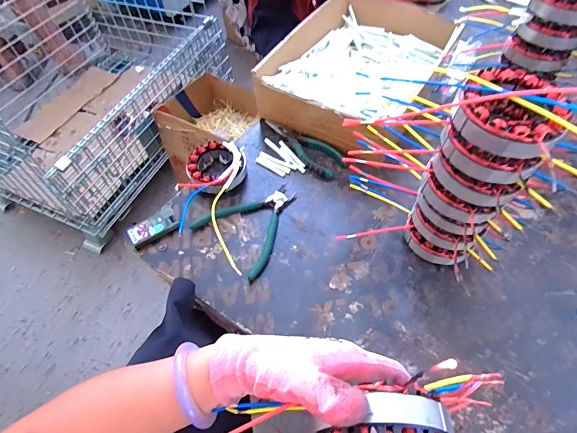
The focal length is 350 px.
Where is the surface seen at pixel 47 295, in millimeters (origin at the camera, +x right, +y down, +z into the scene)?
(-736, 239, 1077)

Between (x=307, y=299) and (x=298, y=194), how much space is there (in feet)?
0.53

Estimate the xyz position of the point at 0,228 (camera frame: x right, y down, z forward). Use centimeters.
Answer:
(-100.2, 4.1, 122.9)

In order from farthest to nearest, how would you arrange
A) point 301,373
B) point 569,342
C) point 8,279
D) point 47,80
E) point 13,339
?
point 47,80 > point 8,279 > point 13,339 > point 569,342 > point 301,373

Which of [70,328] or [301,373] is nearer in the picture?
[301,373]

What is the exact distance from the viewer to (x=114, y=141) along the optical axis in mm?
988

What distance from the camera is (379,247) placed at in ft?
1.55

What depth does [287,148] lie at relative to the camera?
57.2 centimetres

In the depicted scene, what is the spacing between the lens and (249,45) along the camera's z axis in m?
1.10

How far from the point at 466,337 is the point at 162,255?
1.287 feet

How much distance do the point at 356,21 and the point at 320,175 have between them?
0.38 m

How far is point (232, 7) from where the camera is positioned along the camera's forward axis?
1048 millimetres

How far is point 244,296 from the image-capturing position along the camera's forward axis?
44.2cm

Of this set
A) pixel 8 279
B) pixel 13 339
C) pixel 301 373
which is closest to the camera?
pixel 301 373

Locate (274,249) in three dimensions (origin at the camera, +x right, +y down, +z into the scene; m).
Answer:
(-0.019, 0.045, 0.476)

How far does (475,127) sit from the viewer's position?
28.9 centimetres

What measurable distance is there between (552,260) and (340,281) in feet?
0.90

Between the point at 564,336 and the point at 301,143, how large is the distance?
421 mm

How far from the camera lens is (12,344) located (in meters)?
1.01

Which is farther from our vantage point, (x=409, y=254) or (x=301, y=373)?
(x=409, y=254)

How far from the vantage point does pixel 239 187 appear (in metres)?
0.54

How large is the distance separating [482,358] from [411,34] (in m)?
0.57

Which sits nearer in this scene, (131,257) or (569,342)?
(569,342)
